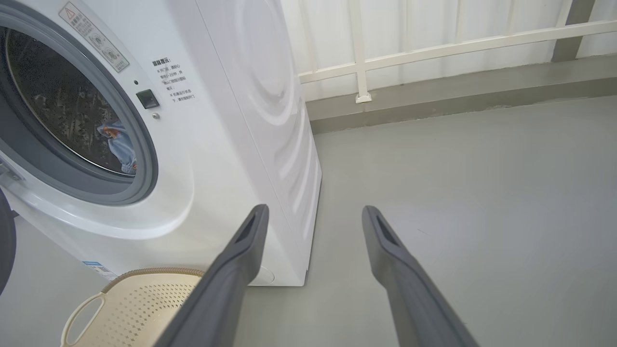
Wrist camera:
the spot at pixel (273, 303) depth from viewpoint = 51.8 centimetres
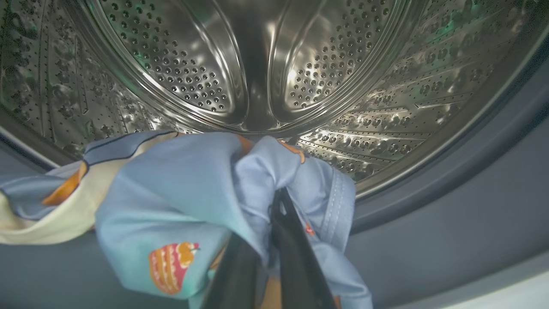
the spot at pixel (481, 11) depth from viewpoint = 23.2 centimetres
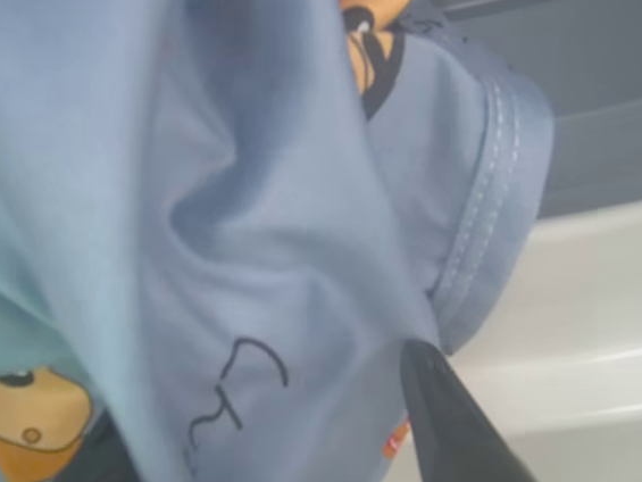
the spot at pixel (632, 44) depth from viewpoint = 12.0 centimetres
